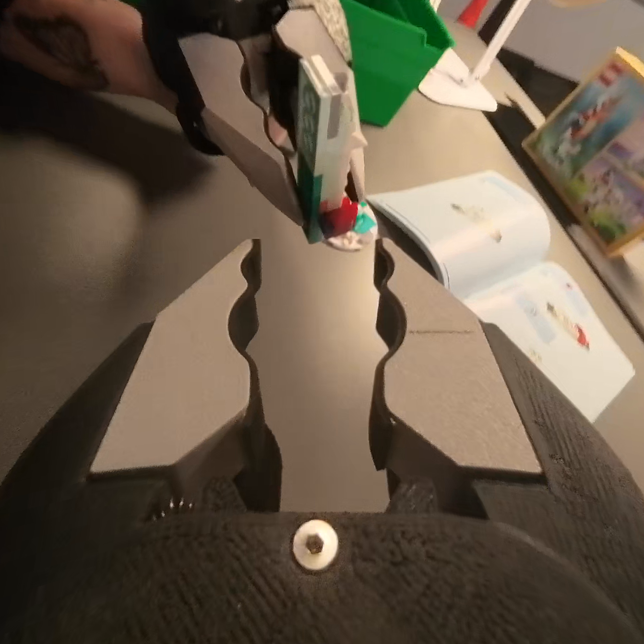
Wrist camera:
[request] What's the distance to the build at column 322, row 135 from the camera position?
[reply] 11.0 cm
[request] how far the open booklet at column 496, row 240 from the build at column 322, row 135
[reply] 27.3 cm
[request] What's the camera's distance to the bin at column 387, row 55?
[reply] 32.0 cm
[request] Quick one: the open booklet at column 496, row 240 or pixel column 270, row 294, which is farther out from the camera?
[reply] the open booklet at column 496, row 240
[request] Is pixel column 480, row 69 in excess of 130 cm from the lens? (Y/N)
[reply] N
[request] What's the range from the camera to pixel column 522, row 85?
[reply] 180.9 cm
